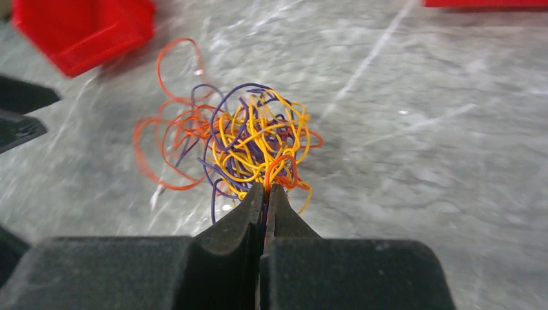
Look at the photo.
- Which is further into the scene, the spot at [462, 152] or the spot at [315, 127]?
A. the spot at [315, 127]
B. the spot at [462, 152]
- A
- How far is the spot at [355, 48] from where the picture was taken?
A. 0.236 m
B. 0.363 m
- A
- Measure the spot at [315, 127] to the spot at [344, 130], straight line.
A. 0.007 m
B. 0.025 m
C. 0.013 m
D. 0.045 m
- B
